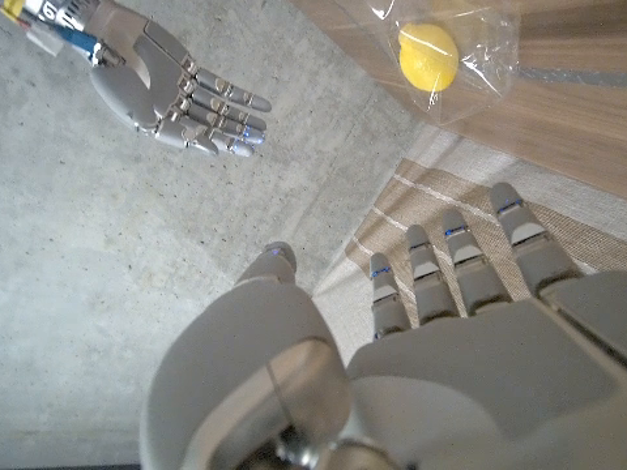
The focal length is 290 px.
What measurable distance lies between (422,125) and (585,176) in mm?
471

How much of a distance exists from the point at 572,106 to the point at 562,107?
0.049ft

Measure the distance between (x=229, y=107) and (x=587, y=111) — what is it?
390 mm

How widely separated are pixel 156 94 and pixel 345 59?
0.496 metres

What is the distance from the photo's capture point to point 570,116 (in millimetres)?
289

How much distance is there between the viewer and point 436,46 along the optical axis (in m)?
0.313

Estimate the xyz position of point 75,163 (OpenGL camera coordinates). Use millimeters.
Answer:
(-502, 137, -700)

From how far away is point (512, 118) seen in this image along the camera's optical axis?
0.396 m

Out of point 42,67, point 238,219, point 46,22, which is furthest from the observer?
point 238,219

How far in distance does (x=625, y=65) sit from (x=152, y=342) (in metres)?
1.122

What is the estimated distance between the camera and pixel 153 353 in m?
0.965

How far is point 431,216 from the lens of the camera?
0.651 meters

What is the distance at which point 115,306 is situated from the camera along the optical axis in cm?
86.6

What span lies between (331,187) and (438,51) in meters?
0.520

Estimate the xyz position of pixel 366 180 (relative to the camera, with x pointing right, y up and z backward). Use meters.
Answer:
(0.157, 0.143, -0.833)

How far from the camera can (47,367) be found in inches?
35.80

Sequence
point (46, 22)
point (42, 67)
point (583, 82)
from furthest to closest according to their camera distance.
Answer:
point (42, 67)
point (46, 22)
point (583, 82)

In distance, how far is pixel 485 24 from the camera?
0.265 m

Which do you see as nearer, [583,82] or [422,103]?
[583,82]

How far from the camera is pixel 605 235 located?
35.7 centimetres

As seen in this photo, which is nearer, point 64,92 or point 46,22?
point 46,22

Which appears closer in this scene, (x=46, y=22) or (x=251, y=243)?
(x=46, y=22)

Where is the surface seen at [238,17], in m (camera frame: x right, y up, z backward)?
(-0.146, 0.404, -0.632)
